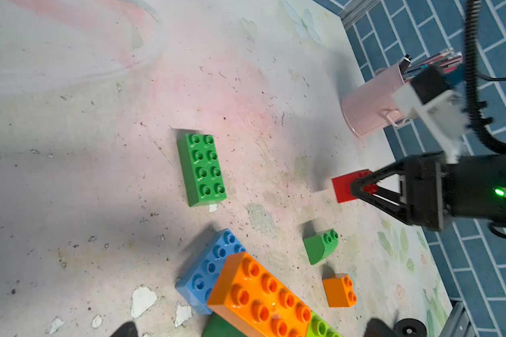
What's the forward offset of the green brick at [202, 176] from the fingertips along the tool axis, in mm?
157 mm
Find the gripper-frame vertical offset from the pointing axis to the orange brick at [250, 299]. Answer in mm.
Down: 39 mm
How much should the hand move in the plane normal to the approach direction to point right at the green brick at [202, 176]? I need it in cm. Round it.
Left: 4 cm and down: 3 cm
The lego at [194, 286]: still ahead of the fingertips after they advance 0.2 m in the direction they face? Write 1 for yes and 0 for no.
0
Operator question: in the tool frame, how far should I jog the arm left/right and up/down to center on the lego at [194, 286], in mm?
Left: 44 mm and down: 82 mm
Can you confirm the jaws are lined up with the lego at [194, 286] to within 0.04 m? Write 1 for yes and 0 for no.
0
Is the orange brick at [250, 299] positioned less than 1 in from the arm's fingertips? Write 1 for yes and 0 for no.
0
